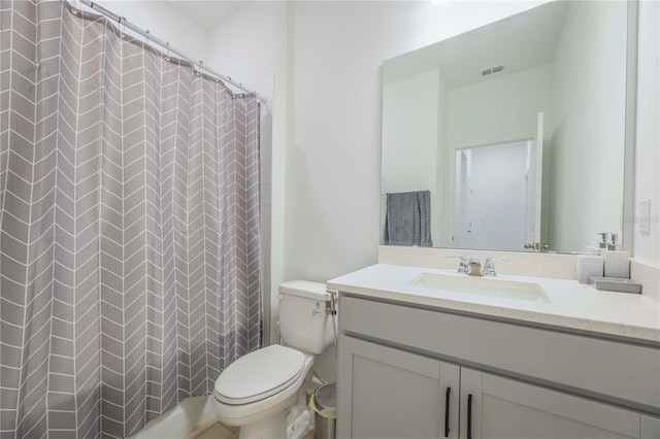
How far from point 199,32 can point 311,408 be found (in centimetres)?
291

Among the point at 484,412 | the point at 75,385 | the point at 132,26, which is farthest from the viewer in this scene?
the point at 132,26

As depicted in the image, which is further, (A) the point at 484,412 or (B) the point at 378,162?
(B) the point at 378,162

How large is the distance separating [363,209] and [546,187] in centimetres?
86

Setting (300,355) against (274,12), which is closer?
(300,355)

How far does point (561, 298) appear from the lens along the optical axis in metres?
0.81

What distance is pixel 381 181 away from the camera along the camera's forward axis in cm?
152

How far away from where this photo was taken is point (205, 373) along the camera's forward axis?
4.64 feet

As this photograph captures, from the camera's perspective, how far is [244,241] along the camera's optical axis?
1681mm

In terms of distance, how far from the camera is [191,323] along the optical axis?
1.37 metres

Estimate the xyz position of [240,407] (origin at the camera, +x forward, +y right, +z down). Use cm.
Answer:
(105, -35, 75)

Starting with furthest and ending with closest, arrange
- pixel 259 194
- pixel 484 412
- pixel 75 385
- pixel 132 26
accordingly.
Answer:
pixel 259 194, pixel 132 26, pixel 75 385, pixel 484 412

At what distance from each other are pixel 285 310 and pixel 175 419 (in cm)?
74

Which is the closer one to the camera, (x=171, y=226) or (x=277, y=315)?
(x=171, y=226)

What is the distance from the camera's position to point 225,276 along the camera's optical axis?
1542mm

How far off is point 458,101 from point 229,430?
2119 mm

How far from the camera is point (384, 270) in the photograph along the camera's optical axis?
127 cm

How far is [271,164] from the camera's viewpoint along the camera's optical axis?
1822 mm

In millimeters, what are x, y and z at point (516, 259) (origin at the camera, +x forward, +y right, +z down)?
(1173, 822, 175)

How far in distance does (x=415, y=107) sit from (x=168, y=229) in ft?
4.62

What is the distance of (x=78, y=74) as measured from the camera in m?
1.02

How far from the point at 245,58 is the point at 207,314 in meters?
1.83

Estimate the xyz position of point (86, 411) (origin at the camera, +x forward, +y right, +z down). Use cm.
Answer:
(101, -93, 73)
